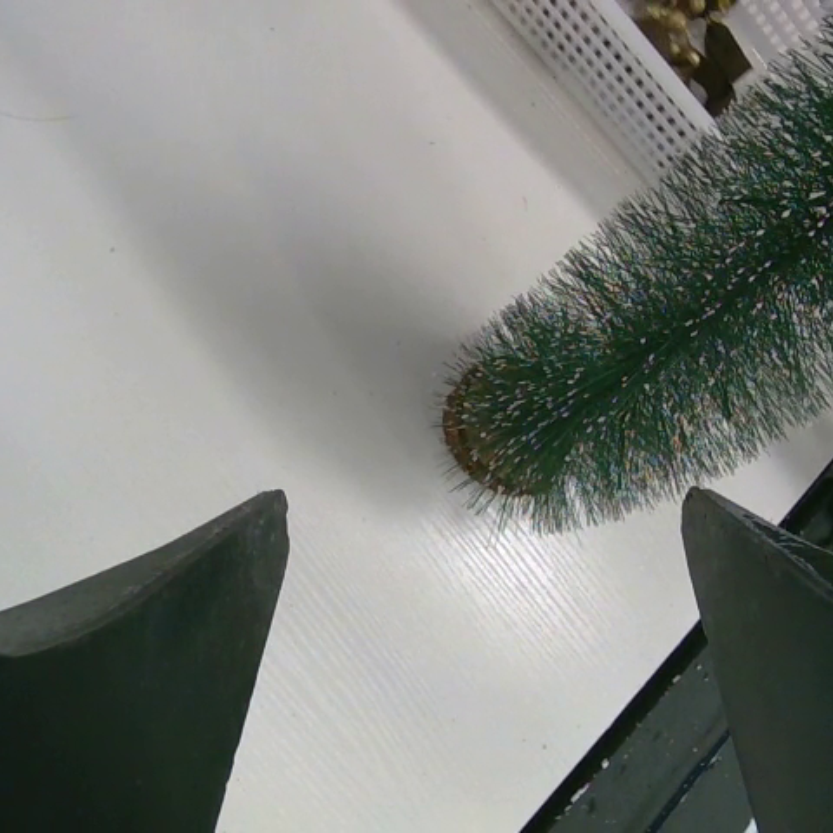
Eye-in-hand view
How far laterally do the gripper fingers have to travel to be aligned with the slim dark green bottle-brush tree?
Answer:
right by 106 mm
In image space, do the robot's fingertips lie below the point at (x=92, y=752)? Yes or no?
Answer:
no
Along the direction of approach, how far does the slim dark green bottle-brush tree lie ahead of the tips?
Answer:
98 mm
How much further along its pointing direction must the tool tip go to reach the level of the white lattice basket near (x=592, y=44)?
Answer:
378 mm
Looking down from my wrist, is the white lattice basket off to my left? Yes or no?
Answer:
no
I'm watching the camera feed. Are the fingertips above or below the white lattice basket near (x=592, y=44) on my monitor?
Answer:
below
